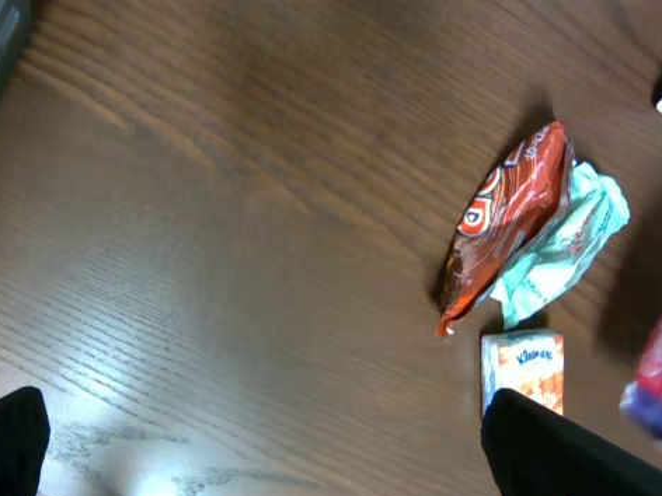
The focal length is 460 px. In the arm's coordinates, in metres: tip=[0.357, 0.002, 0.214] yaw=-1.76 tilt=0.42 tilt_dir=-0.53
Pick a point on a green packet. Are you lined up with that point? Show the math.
Green packet: at (543, 271)
Spot straight below the gripper: (213, 280)
Gap right in the image ~ 0.217 m
Gap up in the image ~ 0.012 m
Image right, in the arm's axes = (cos(yaw), sin(yaw)) = (cos(-1.76), sin(-1.76)) = (-0.188, -0.982)
Image up, in the arm's axes = (-sin(yaw), cos(yaw)) = (0.982, -0.188)
Move = gap right * image right + gap up * image up = 0.217 * (-0.188, -0.982) + 0.012 * (0.982, -0.188) = (-0.029, -0.215) m
Target = tip + move = (0.357, 0.002) + (-0.029, -0.215) = (0.328, -0.213) m
Length of the move = sqrt((-0.029)**2 + (-0.215)**2) = 0.217 m
Lined up (within 0.02 m)? 0.217 >= 0.02, so no
